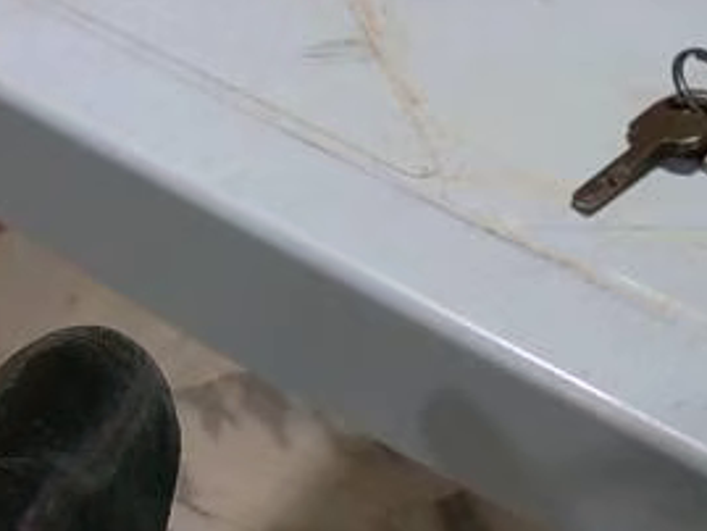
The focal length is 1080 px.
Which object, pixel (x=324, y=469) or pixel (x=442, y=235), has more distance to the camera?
pixel (x=324, y=469)
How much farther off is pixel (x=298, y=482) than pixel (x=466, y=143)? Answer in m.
0.768m
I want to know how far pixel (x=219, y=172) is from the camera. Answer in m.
0.215m
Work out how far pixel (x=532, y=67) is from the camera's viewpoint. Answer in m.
0.255m
